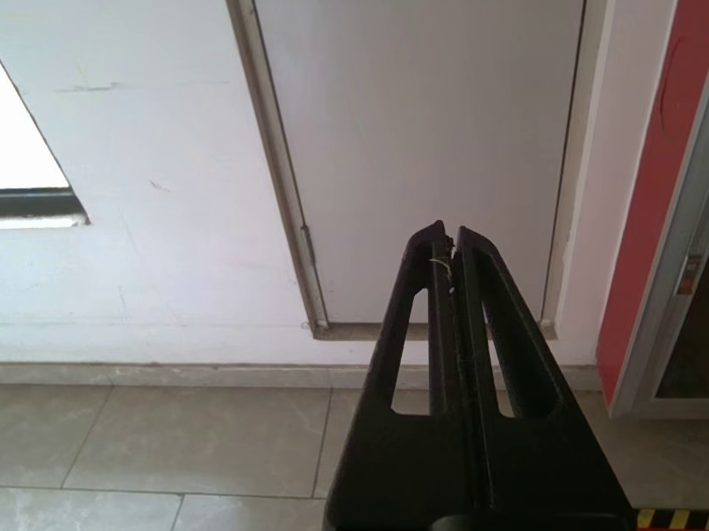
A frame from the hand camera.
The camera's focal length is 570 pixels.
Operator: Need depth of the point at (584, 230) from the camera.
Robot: 1.063 m.
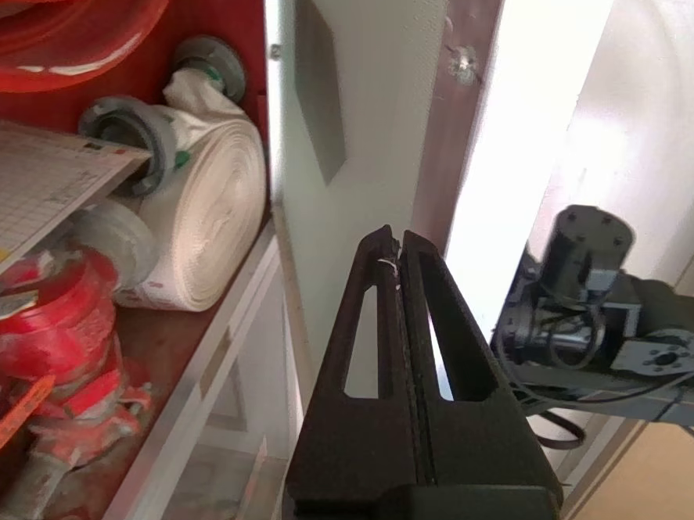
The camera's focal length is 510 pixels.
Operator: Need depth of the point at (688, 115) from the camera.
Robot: 0.662 m.
